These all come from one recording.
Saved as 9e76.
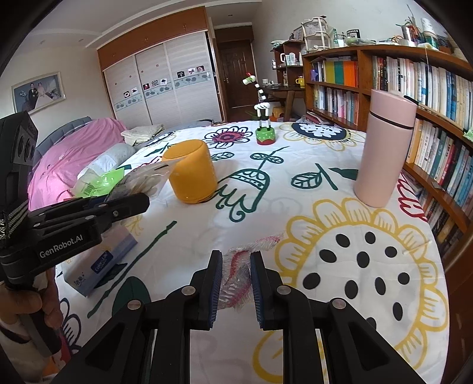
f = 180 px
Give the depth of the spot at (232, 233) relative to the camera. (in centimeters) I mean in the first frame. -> Around 22.1 cm
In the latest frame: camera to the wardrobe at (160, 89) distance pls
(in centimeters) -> Around 277.1 cm
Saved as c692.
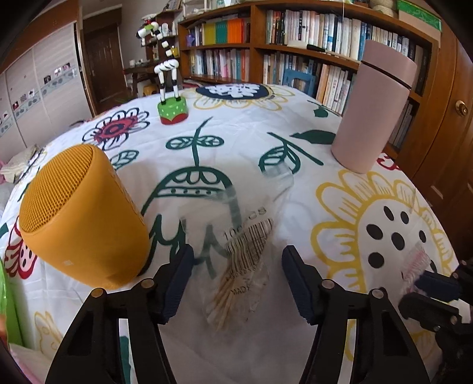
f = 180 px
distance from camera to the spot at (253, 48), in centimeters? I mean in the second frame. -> Around 67.7 cm
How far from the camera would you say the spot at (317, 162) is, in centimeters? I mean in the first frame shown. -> Around 31.2 cm
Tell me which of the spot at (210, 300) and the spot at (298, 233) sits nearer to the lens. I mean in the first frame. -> The spot at (210, 300)
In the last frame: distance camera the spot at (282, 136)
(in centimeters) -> Around 22.4 cm
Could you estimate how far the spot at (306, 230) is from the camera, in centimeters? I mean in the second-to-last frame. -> Around 20.7 cm
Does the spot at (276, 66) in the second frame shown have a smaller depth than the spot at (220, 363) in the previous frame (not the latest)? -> No
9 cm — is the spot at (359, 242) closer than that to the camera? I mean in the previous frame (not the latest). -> No
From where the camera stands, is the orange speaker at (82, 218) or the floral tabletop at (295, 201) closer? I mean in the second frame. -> The orange speaker
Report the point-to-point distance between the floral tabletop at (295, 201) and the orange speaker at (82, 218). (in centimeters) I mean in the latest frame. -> Around 15.4 cm
